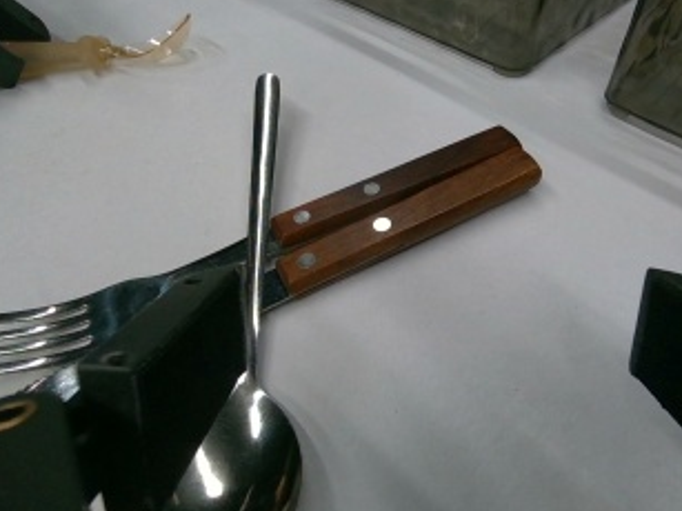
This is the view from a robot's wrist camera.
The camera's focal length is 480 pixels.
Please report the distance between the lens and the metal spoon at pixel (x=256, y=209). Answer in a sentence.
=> The metal spoon at pixel (x=256, y=209) sits about 0.176 meters away.
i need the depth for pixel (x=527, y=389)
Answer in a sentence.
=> It's 0.128 meters away.
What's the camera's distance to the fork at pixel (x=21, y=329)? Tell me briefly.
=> Looks like 0.166 meters.
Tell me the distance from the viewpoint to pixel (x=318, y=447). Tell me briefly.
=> Roughly 0.128 meters.
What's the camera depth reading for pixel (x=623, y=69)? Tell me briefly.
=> Somewhere near 0.179 meters.
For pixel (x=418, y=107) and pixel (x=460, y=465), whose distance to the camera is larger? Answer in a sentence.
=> It's pixel (x=418, y=107).
